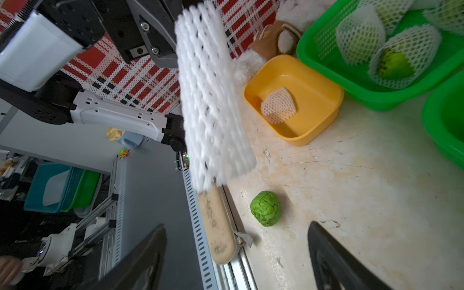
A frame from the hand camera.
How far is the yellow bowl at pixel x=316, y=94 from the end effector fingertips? Roughly 42 centimeters.
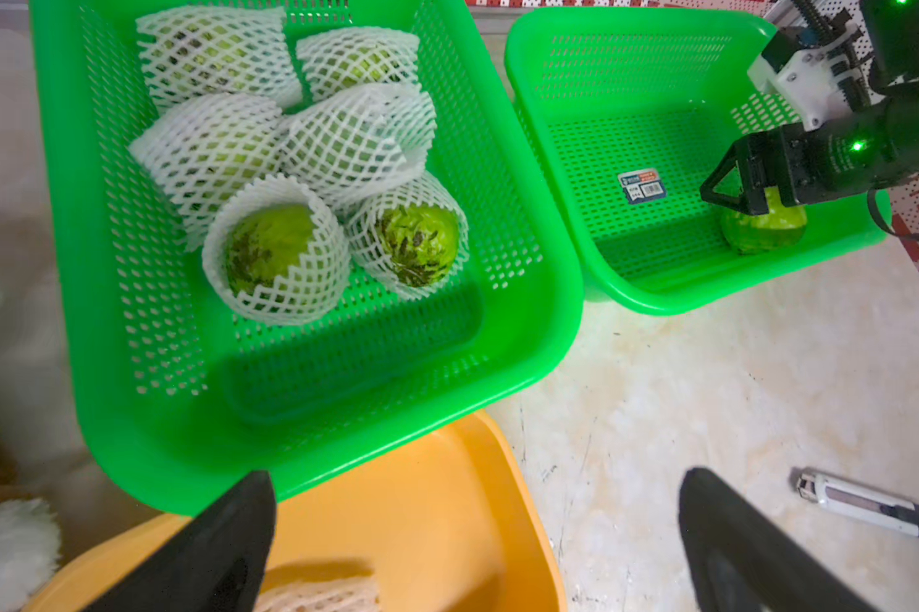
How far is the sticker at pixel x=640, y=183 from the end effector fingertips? Roughly 41 centimeters.
